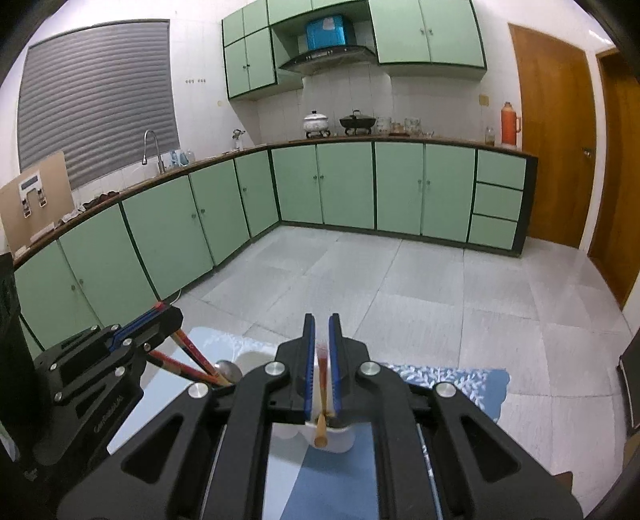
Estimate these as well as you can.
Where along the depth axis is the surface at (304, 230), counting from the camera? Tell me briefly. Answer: About 2.20 m from the camera.
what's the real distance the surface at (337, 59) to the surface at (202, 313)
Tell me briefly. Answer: Around 2.13 m, point to point.
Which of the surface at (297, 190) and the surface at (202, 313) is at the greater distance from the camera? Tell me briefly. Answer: It would be the surface at (297, 190).
